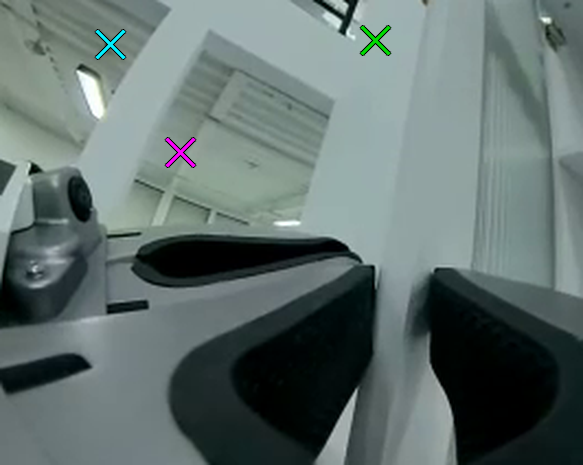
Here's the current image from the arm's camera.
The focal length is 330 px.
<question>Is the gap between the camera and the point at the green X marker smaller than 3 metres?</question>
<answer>yes</answer>
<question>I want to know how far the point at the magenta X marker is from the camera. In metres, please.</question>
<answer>around 3.79 metres</answer>
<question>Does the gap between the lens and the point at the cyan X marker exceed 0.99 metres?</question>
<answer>yes</answer>
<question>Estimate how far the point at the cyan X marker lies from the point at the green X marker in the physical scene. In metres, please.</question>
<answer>around 2.14 metres</answer>
